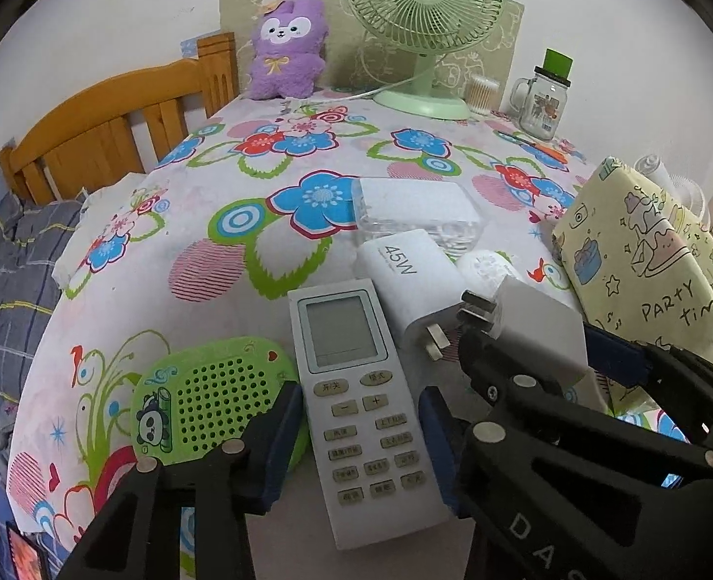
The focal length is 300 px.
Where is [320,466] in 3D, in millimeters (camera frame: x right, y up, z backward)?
(-13, -61, -91)

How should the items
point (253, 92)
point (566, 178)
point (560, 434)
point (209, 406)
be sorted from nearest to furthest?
point (560, 434)
point (209, 406)
point (566, 178)
point (253, 92)

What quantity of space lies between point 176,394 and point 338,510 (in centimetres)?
9.3

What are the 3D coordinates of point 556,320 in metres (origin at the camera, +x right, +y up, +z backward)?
(0.086, -0.012, -0.109)

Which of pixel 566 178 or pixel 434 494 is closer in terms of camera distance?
pixel 434 494

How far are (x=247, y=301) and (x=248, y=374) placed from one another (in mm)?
51

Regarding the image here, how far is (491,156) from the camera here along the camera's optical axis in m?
0.334

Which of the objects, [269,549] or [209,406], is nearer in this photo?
[269,549]

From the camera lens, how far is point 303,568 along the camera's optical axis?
3.25 inches

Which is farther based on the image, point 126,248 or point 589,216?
point 126,248

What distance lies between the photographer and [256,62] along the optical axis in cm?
40.0

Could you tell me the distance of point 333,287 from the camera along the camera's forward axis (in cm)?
14.2

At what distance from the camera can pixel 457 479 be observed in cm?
5.7

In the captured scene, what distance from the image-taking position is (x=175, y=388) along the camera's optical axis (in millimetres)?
123

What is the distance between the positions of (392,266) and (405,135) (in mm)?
267

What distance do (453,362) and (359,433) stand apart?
0.074 m

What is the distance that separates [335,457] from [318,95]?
557 millimetres

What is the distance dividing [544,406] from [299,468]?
0.331 ft

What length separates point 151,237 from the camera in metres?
0.201

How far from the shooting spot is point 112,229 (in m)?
0.207

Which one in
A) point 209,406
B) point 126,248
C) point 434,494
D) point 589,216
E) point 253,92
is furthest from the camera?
point 253,92

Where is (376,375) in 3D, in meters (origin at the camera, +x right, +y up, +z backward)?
(0.008, -0.033, -0.114)

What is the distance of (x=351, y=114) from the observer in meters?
0.388
